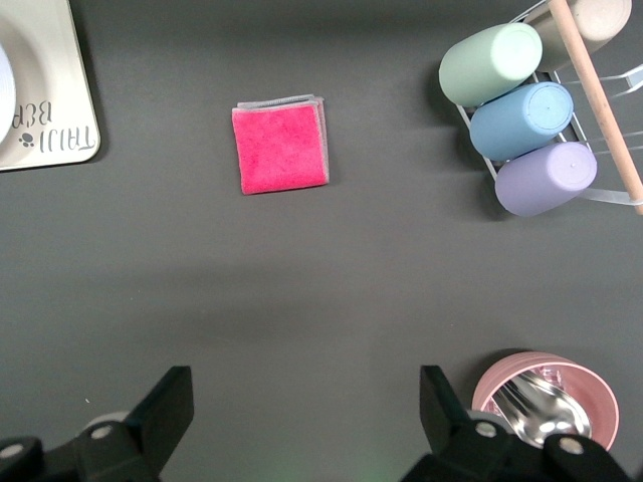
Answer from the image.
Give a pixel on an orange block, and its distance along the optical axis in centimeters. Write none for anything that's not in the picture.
none
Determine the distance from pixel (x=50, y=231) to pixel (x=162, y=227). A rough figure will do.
~17 cm
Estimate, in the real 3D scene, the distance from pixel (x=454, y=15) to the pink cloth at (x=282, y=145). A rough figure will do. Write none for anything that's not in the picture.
~28 cm
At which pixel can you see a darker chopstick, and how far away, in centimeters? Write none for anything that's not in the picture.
none
